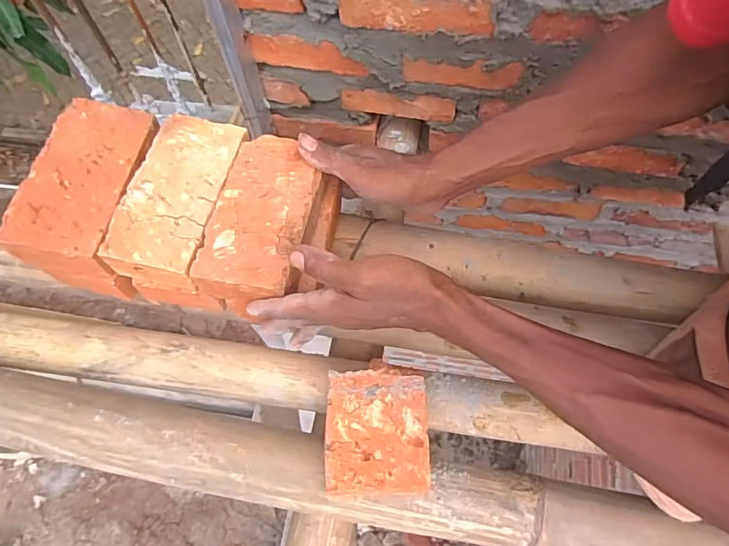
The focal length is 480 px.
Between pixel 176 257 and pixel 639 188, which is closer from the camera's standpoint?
pixel 176 257

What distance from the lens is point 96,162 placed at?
1.431ft

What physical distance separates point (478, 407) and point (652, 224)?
1.644 ft

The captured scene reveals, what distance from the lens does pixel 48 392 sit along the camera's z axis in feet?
1.369

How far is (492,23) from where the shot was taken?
0.478 metres

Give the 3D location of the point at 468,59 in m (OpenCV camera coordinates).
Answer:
(0.114, -0.231, 0.521)

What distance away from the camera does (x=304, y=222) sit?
410 millimetres

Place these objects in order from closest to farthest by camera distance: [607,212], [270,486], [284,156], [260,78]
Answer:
1. [270,486]
2. [284,156]
3. [260,78]
4. [607,212]

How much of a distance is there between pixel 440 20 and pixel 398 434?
397 mm

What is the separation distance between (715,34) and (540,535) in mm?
371

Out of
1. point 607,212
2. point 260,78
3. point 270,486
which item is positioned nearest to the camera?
point 270,486

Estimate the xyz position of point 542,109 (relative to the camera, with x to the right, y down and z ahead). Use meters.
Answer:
(0.142, -0.130, 0.380)

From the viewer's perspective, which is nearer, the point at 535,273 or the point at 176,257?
the point at 176,257

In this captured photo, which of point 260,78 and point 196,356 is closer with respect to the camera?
point 196,356

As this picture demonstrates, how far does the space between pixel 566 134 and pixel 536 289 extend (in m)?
0.168

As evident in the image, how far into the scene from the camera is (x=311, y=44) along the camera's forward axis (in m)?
0.544

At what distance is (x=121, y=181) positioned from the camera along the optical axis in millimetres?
430

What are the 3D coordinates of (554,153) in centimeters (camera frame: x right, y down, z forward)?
(15.7, -9.9, 39.3)

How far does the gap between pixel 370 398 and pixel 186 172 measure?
25.2 cm

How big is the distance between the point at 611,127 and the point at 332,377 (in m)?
0.296

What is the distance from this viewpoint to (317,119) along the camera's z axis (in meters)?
0.654

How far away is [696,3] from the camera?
10.36 inches

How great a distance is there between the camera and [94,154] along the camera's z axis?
0.440 meters
